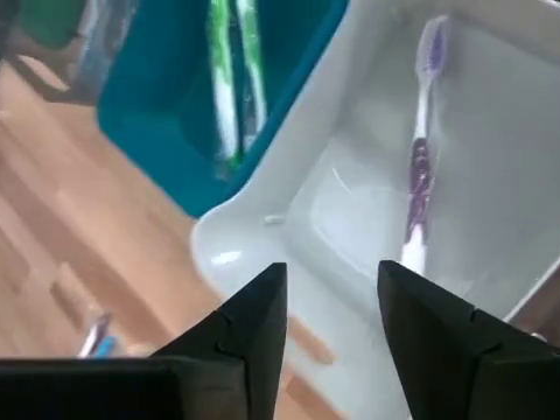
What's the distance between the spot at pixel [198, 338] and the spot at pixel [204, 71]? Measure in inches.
10.5
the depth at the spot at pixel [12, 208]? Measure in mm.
436
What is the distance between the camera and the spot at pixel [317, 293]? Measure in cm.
25.2
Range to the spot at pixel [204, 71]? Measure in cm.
29.4
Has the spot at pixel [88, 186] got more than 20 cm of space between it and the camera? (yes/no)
Yes
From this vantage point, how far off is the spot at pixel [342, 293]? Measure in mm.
243
